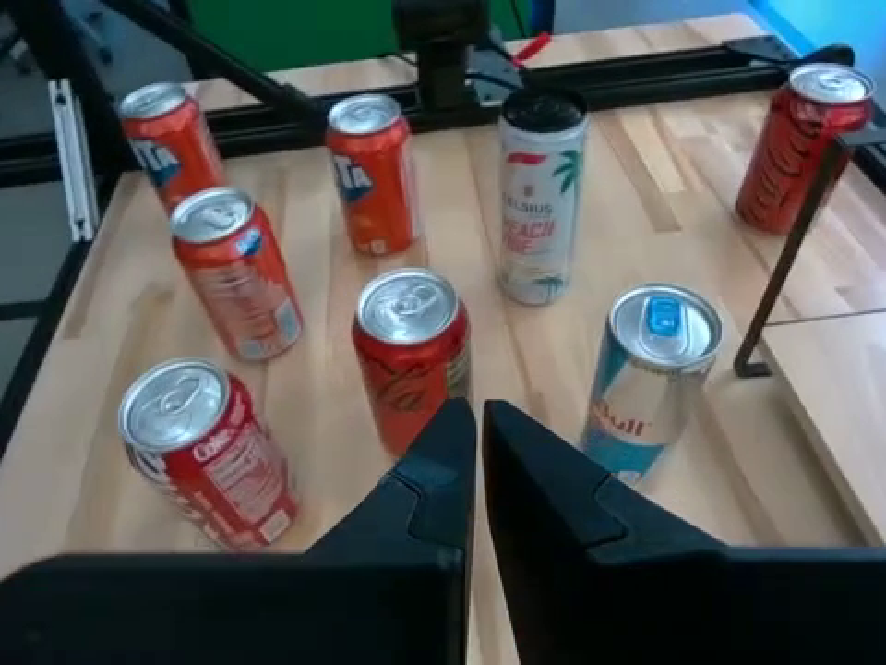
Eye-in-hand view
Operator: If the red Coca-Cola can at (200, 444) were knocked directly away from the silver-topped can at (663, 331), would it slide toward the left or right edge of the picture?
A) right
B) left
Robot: B
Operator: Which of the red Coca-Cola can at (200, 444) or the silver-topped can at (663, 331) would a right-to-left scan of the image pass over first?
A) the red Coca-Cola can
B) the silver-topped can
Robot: B
